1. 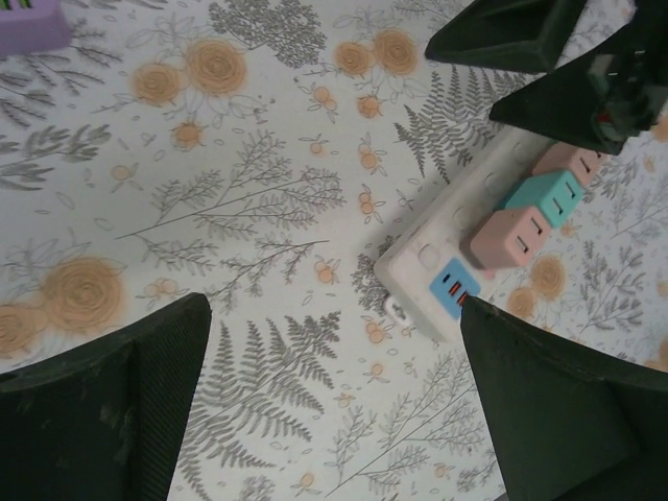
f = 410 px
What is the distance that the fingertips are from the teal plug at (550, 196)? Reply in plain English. Distance from the claw tips to the teal plug at (550, 196) is estimated at 19.8 centimeters.
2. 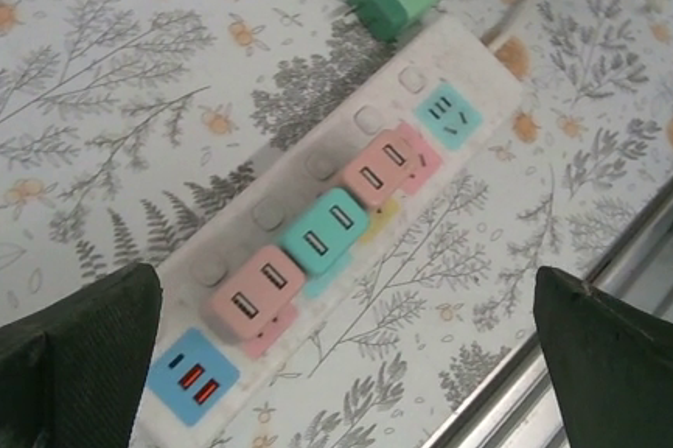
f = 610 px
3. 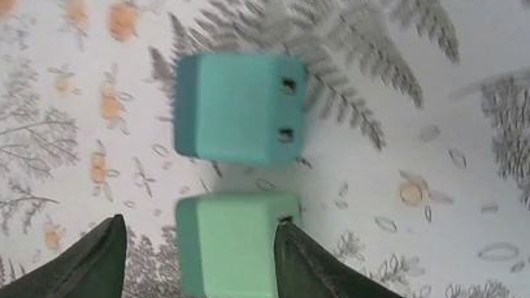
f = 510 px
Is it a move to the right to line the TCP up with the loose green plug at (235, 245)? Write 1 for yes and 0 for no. 1
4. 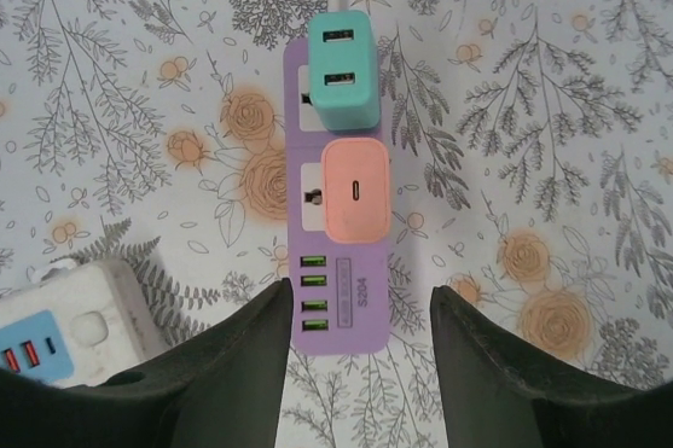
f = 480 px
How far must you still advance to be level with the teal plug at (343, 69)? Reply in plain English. The forward offset of the teal plug at (343, 69) from the gripper's fingertips along the gripper's axis is 9.1 centimeters.
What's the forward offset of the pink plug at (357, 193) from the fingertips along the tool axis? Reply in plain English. The approach-axis offset between the TCP and the pink plug at (357, 193) is 5.4 centimeters.
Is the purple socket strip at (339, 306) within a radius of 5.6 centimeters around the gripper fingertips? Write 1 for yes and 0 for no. 0
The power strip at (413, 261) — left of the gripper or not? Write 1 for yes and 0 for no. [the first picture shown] 0
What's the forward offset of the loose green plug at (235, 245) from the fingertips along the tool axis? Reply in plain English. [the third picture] In the gripper's forward direction, the gap from the tips to the loose green plug at (235, 245) measures 1.9 centimeters.
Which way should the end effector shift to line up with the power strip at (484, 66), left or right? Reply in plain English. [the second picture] To line up with the power strip at (484, 66), the gripper must shift right.
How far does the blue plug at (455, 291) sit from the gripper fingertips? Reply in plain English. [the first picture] Measured from the fingertips, the blue plug at (455, 291) is 17.3 centimeters away.
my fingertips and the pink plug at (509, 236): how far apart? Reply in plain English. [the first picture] Distance from the claw tips to the pink plug at (509, 236) is estimated at 16.1 centimeters.
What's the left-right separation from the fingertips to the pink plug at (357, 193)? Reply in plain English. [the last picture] Taken left-right from the claw, the pink plug at (357, 193) is located 0.2 centimeters left.
